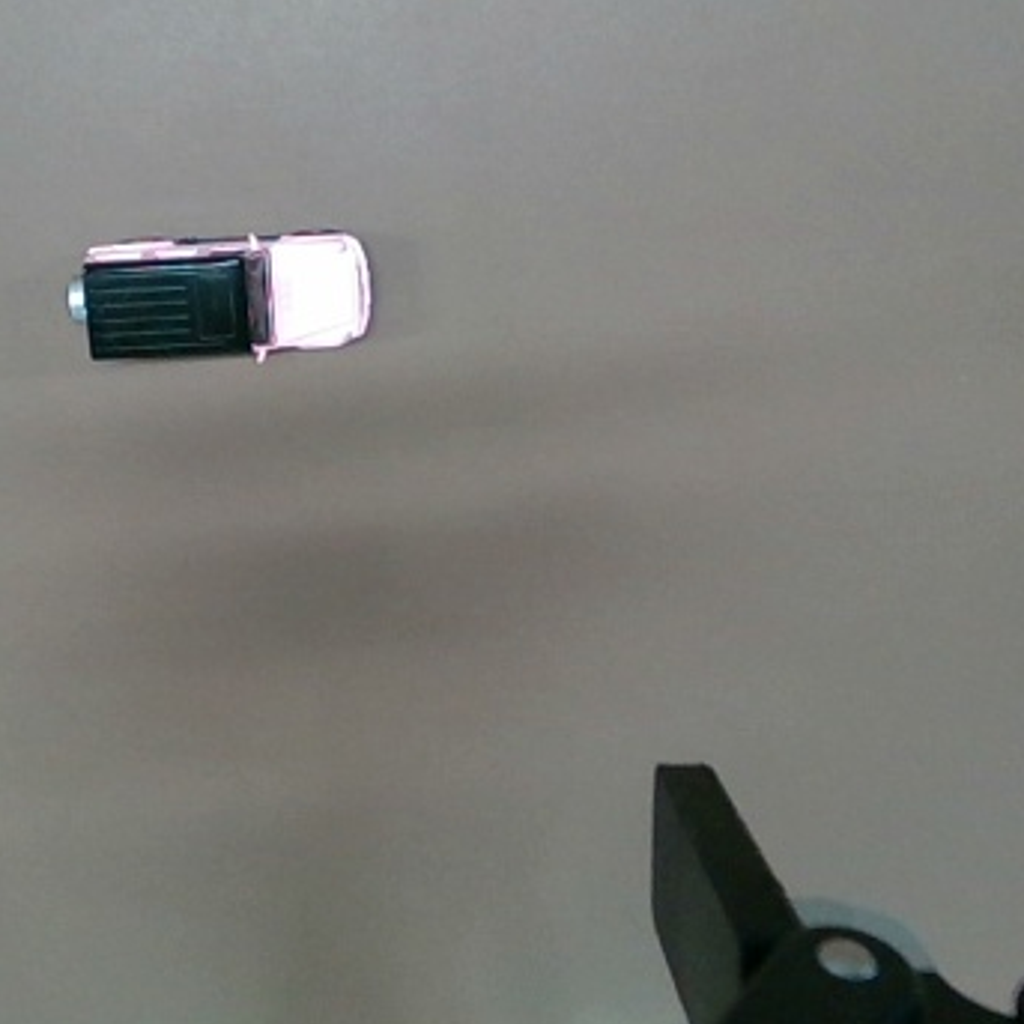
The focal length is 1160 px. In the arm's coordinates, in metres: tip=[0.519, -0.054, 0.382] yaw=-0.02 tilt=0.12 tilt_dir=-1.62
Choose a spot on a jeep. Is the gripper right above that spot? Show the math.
Jeep: at (225, 300)
Going straight down, the gripper lands at: (368, 305)
Gap right in the picture ≈ -0.060 m
Gap up in the picture ≈ 0.011 m
Picture right, in the arm's axes = (cos(yaw), sin(yaw)) = (cos(-0.02), sin(-0.02)) = (1.000, -0.020)
Picture up, in the arm's axes = (-sin(yaw), cos(yaw)) = (0.020, 1.000)
Move = gap right * picture right + gap up * picture up = -0.060 * (1.000, -0.020) + 0.011 * (0.020, 1.000) = (-0.060, 0.012) m
New position = tip + move = (0.519, -0.054) + (-0.060, 0.012) = (0.459, -0.042) m
Length of the move = sqrt((-0.060)^2 + 0.012^2) = 0.061 m
Lined up (within 0.02 m)? 0.061 >= 0.02, so no
